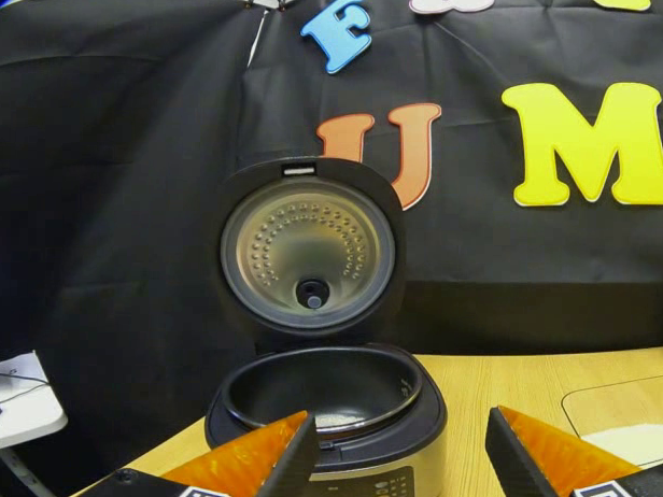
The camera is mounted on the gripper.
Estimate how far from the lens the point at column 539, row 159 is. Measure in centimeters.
52.1
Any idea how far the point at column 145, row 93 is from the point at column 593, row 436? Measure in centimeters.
123.6
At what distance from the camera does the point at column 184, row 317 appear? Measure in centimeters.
83.4
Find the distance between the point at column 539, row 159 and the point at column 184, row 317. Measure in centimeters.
91.5
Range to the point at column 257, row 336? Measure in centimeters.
38.6
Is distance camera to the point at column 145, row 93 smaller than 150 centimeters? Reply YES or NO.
YES
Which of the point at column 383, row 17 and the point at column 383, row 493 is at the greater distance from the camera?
point at column 383, row 17
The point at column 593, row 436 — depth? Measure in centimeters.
25.8
